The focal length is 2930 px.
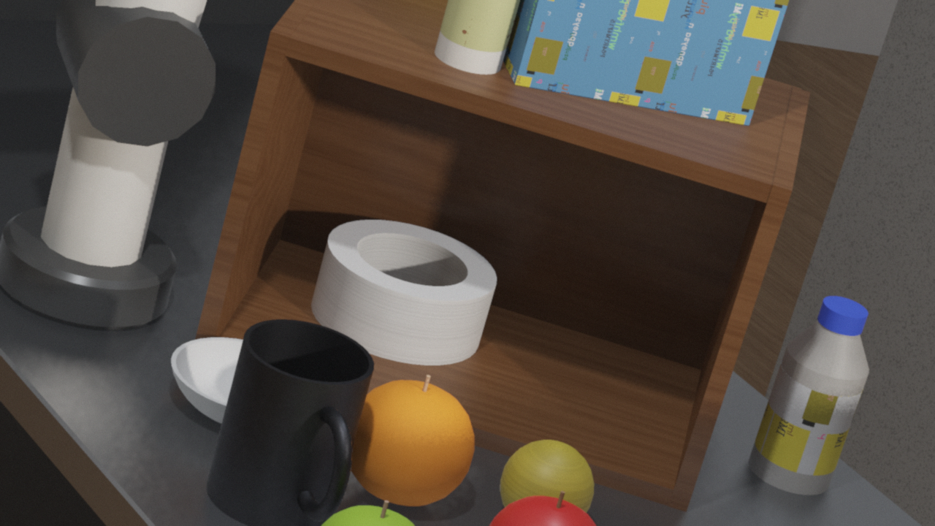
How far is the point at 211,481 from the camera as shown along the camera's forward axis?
1.71m

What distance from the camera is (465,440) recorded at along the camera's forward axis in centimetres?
173.9

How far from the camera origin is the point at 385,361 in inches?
75.03

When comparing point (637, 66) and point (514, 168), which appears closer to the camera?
point (637, 66)

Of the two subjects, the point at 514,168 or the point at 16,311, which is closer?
the point at 16,311

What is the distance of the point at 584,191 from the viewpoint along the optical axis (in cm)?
198.7

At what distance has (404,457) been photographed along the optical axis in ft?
5.64

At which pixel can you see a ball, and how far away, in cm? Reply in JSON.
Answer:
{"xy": [548, 474], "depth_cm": 174.1}

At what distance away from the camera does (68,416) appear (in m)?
1.75

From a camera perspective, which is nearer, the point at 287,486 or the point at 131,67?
the point at 287,486

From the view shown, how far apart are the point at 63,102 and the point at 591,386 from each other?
0.50 meters

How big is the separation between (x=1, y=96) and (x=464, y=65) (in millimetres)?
505

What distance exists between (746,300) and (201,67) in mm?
365

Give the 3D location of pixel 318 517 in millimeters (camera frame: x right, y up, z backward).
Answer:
(-85, -145, -1665)

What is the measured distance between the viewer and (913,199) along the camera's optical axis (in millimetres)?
3981

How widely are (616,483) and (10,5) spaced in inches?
28.78

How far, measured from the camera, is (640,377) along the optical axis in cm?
198.4

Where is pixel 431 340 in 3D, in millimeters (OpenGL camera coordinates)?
(-24, -50, -1908)
